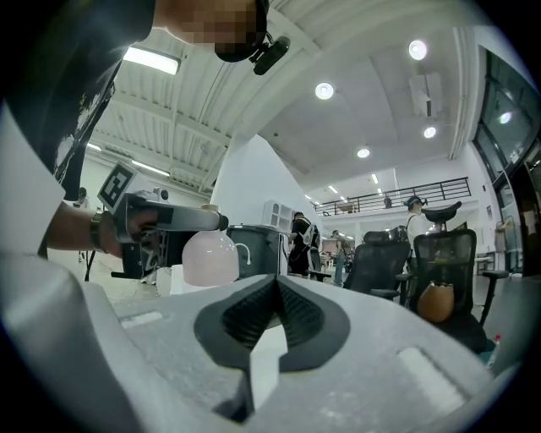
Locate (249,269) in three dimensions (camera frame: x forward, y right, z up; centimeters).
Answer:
(117.9, -23.1, -53.1)

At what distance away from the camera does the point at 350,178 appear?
6.18 m

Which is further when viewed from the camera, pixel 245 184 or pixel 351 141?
pixel 351 141

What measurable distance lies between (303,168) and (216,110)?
6280 millimetres

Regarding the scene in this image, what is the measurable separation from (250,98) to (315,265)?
2.65 m

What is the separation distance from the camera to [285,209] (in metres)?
3.14

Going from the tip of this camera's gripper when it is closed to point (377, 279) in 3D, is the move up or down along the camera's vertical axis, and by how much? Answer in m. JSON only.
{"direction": "down", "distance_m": 0.452}

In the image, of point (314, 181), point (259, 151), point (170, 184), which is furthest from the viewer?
point (314, 181)

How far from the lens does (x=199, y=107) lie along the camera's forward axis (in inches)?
56.79

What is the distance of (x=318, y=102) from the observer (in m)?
3.40

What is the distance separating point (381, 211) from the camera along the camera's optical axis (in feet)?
13.79

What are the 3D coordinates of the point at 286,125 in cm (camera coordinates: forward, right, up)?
(453.5, 54.4, 361.9)

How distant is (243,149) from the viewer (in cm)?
175.0

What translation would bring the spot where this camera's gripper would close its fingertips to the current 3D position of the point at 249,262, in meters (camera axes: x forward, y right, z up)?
(0.985, -0.205, -0.373)

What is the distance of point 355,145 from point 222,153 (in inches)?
219.39

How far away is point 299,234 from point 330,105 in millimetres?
4563

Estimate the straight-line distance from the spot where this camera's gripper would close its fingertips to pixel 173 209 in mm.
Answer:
117

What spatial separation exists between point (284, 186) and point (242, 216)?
1.58 meters

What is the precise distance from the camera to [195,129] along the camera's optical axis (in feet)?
5.55

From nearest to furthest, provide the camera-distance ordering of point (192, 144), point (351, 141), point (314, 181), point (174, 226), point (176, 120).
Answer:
point (174, 226)
point (176, 120)
point (192, 144)
point (351, 141)
point (314, 181)

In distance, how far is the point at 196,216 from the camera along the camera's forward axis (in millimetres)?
126

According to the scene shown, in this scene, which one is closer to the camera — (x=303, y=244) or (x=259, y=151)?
(x=303, y=244)

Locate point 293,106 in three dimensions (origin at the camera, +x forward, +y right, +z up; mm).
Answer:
(3688, 716, 3857)

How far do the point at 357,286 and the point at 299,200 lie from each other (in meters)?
3.22

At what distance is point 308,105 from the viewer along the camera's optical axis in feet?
11.70

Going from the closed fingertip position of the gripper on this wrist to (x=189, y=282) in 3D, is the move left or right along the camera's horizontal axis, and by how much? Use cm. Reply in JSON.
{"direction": "left", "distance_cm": 8.8}

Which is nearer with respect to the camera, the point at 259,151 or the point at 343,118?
the point at 259,151
